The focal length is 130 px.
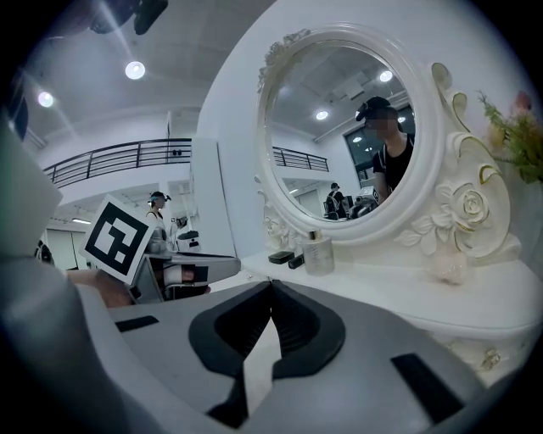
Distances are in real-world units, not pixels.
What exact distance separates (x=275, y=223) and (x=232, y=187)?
0.615m

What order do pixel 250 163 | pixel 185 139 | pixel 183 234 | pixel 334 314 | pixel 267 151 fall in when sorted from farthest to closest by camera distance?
pixel 185 139 > pixel 183 234 > pixel 250 163 > pixel 267 151 > pixel 334 314

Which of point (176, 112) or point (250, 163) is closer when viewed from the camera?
point (250, 163)

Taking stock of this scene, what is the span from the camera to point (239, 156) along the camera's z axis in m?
0.747

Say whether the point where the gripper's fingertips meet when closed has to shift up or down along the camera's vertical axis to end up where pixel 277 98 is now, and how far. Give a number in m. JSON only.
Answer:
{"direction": "up", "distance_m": 0.508}

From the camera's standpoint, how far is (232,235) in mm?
1098

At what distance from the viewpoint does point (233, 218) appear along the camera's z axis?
99.5 centimetres

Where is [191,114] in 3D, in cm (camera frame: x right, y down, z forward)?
(-260.4, -329.0, 307.1)

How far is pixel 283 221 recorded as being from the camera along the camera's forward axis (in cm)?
42.2

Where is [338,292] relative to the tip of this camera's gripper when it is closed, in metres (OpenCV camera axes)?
(0.117, 0.071, 0.074)

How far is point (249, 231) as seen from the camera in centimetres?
78.5

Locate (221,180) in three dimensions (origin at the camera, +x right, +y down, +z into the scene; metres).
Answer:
(-0.458, -0.335, 1.099)

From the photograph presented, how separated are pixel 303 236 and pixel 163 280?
32.7 centimetres

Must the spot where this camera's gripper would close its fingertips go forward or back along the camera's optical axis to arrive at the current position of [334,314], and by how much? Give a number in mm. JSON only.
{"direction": "back", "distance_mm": 53}

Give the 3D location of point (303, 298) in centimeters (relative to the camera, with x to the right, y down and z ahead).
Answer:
(2.0, 5.3, 7.3)

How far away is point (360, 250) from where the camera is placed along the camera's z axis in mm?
235

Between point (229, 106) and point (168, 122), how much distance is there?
157.84 inches

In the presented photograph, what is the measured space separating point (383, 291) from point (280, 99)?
62.4 cm

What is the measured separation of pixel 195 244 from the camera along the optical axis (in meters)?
1.996

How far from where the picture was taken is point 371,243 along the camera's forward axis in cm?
21.2

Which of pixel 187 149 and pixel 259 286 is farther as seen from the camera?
pixel 187 149

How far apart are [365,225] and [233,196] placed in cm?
86.2

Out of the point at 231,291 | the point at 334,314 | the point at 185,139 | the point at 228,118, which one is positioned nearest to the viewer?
the point at 334,314

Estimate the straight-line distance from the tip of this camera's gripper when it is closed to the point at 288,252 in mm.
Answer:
317

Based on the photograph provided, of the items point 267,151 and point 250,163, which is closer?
point 267,151

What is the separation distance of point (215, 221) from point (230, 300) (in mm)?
1070

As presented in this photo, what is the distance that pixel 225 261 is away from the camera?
150 millimetres
